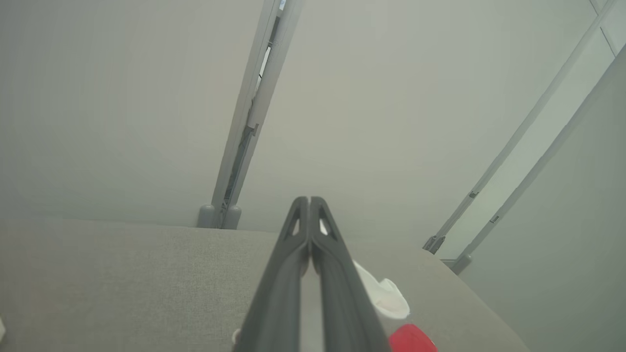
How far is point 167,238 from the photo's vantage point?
0.362m

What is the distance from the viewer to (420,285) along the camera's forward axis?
1.653 feet

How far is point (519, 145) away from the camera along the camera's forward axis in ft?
3.142

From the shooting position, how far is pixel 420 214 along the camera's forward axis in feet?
3.324

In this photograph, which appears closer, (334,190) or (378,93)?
(378,93)

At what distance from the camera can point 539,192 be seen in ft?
2.857

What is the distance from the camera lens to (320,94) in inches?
24.25

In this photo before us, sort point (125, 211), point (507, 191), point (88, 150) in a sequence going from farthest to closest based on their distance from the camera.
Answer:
1. point (507, 191)
2. point (125, 211)
3. point (88, 150)

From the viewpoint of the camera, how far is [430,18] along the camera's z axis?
603 mm

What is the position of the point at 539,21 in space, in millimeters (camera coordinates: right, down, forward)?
(710, -520, 707)

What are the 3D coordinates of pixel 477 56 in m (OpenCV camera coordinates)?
(0.493, -0.393, 0.704)

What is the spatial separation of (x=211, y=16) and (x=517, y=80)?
0.969m

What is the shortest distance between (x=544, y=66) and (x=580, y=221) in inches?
21.70

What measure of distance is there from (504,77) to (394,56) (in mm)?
454

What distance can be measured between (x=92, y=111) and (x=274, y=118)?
0.375 meters

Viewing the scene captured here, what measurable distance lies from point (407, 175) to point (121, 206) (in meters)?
0.869

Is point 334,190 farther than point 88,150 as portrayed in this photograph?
Yes

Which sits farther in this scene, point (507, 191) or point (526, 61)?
point (507, 191)

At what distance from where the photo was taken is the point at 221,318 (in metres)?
0.278

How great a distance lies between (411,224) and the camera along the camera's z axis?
1.024m

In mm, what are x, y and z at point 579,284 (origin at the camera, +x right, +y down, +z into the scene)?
(868, 322, 732)

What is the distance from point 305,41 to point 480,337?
70.5cm

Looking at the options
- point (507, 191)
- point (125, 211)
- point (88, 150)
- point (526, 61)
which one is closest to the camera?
point (88, 150)
